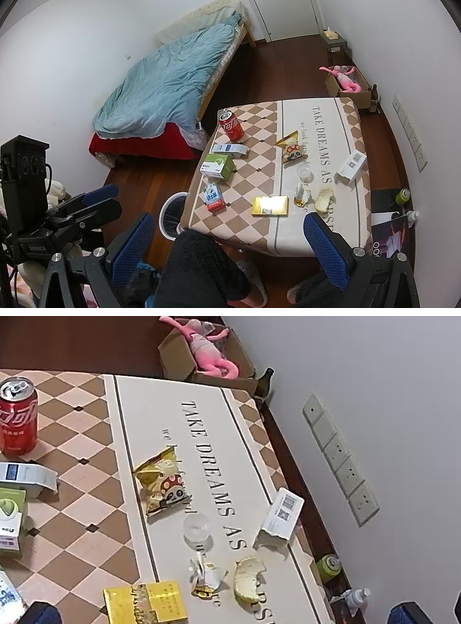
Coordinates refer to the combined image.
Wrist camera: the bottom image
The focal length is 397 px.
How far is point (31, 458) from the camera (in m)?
0.532
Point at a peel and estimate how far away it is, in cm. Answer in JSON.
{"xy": [249, 580], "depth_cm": 60.0}
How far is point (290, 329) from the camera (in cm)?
132.1
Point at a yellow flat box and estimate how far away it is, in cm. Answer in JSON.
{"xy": [146, 606], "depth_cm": 50.9}
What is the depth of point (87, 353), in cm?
138.3
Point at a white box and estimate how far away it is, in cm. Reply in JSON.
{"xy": [282, 511], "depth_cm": 65.6}
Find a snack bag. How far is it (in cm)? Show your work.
Position in the image: (162, 490)
Edges: (138, 487), (182, 474)
Size in pixels = sqrt((182 - 138)^2 + (487 - 474)^2) = 46 px
True size: about 7.2 cm
Depth = focal length * true size / size in pixels = 397 * 7.2 / 46 = 62.1 cm
